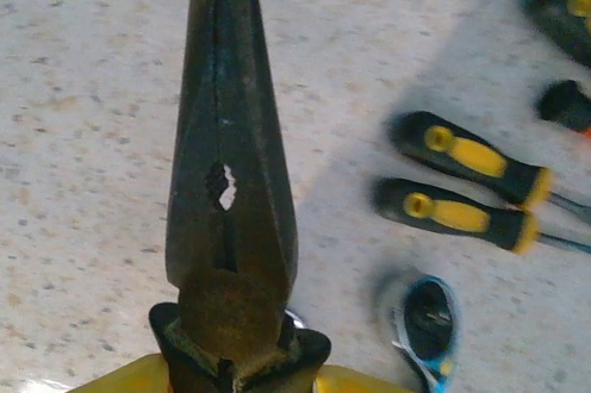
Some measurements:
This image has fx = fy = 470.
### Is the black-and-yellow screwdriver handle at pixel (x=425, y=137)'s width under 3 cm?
Yes

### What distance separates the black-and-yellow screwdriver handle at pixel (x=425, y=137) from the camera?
154 mm

